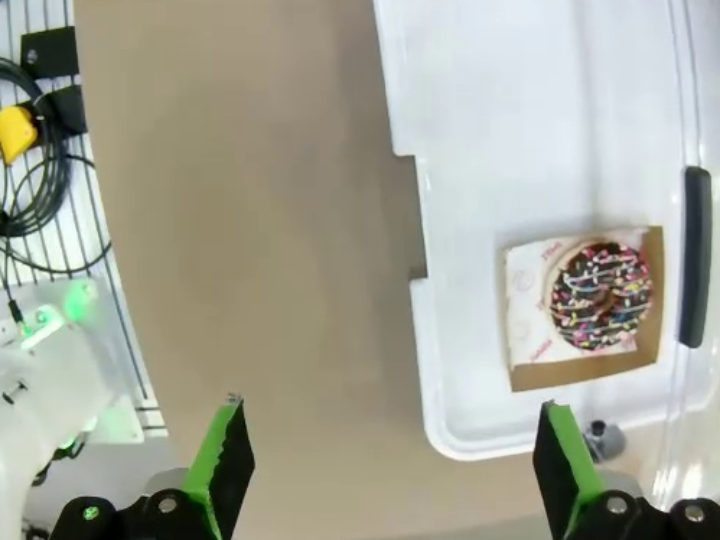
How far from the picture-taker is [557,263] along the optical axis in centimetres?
40.1

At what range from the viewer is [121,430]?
0.646m

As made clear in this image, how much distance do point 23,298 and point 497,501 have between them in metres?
0.629

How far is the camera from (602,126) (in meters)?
0.385

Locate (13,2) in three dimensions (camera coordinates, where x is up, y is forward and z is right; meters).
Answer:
(0.333, 0.487, -0.433)

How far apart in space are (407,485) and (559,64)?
42.2cm

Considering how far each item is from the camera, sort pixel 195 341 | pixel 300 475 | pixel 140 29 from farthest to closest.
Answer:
pixel 300 475, pixel 195 341, pixel 140 29

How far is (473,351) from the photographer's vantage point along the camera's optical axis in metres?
0.446

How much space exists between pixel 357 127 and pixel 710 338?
39.7cm

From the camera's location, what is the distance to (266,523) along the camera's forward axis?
1.727 feet

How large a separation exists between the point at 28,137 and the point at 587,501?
2.072ft

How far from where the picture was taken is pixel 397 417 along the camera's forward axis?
47.9 cm

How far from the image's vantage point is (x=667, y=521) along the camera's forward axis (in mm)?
84

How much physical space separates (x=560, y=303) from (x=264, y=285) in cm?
24.9

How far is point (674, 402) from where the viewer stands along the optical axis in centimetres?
45.6

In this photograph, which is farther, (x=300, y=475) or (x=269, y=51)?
(x=300, y=475)

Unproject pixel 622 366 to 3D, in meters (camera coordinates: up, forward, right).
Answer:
(-0.087, 0.426, 0.237)

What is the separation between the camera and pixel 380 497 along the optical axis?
51.1cm

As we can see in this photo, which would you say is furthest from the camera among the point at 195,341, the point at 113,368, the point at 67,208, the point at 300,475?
the point at 113,368

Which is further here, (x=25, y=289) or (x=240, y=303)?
(x=25, y=289)

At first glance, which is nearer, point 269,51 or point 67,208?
point 269,51

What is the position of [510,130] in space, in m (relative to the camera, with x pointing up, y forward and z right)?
(0.110, 0.390, 0.118)

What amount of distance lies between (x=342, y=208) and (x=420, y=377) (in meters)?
0.155
